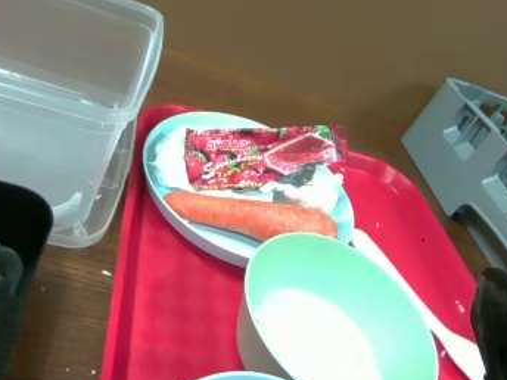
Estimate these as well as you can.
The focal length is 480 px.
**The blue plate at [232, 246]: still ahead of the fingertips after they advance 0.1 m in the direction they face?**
Yes

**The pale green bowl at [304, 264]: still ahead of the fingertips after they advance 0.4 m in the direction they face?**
No

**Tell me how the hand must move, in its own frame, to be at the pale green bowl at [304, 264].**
You'd move 0.041 m right, 0.155 m down and 0.177 m forward.

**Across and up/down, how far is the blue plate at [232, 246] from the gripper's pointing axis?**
To line the gripper up with the blue plate at [232, 246] in its own frame, it should move 0.009 m left and 0.160 m down.

